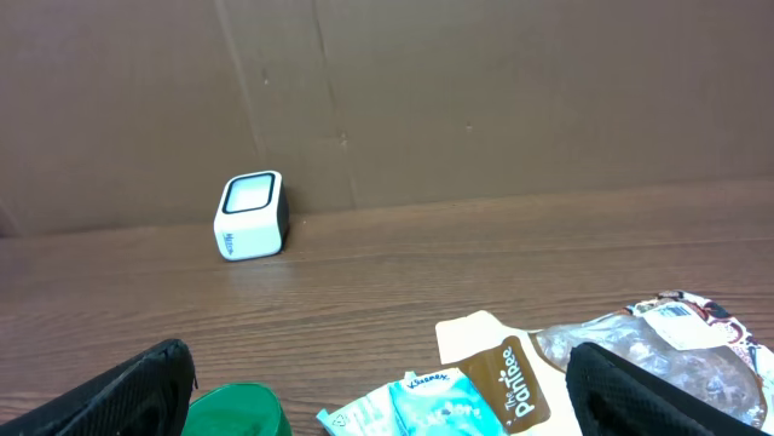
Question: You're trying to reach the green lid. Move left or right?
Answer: left

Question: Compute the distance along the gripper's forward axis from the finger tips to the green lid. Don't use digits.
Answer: seventy-eight millimetres

